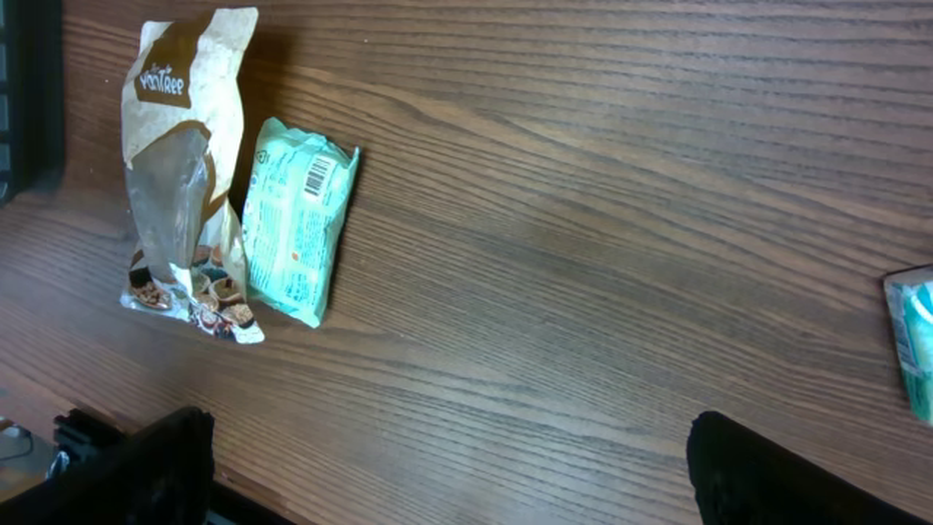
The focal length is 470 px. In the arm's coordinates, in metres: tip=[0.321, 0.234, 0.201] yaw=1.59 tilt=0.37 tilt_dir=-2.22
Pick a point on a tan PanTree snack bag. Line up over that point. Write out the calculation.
Tan PanTree snack bag: pixel (182, 110)
Going straight down, the gripper lands at: (561, 251)
Error right in the image ≈ -0.236 m
Error up in the image ≈ 0.086 m
Image right, in the arm's axes = (cos(yaw), sin(yaw)) = (cos(1.59), sin(1.59)) = (-0.019, 1.000)
Image up, in the arm's axes = (-sin(yaw), cos(yaw)) = (-1.000, -0.019)
Move = error right * image right + error up * image up = -0.236 * (-0.019, 1.000) + 0.086 * (-1.000, -0.019) = (-0.082, -0.238) m
New position = tip + move = (0.321, 0.234) + (-0.082, -0.238) = (0.239, -0.004) m
Distance to move = sqrt((-0.082)^2 + (-0.238)^2) = 0.252 m
Already lined up (within 0.02 m)? 0.252 >= 0.02, so no
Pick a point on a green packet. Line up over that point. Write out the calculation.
Green packet: pixel (302, 168)
Going straight down, the gripper lands at: (561, 251)
Error right in the image ≈ -0.166 m
Error up in the image ≈ 0.049 m
Image right, in the arm's axes = (cos(yaw), sin(yaw)) = (cos(1.59), sin(1.59)) = (-0.019, 1.000)
Image up, in the arm's axes = (-sin(yaw), cos(yaw)) = (-1.000, -0.019)
Move = error right * image right + error up * image up = -0.166 * (-0.019, 1.000) + 0.049 * (-1.000, -0.019) = (-0.046, -0.167) m
New position = tip + move = (0.321, 0.234) + (-0.046, -0.167) = (0.275, 0.067) m
Distance to move = sqrt((-0.046)^2 + (-0.167)^2) = 0.173 m
Already lined up (within 0.02 m)? 0.173 >= 0.02, so no
